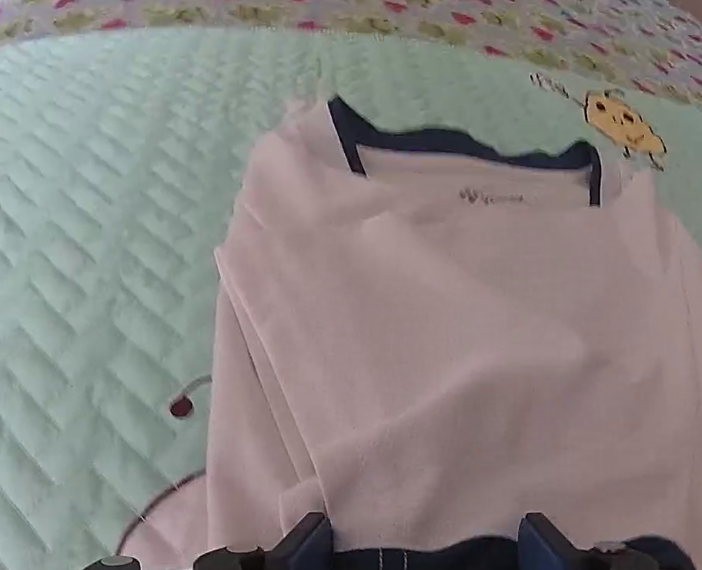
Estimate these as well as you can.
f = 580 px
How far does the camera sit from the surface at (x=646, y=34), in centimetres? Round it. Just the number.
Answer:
72
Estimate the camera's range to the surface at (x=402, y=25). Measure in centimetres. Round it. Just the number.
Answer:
50
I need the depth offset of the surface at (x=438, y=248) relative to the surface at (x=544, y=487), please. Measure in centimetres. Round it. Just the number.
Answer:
6
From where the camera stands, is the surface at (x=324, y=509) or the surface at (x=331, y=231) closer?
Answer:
surface at (x=324, y=509)
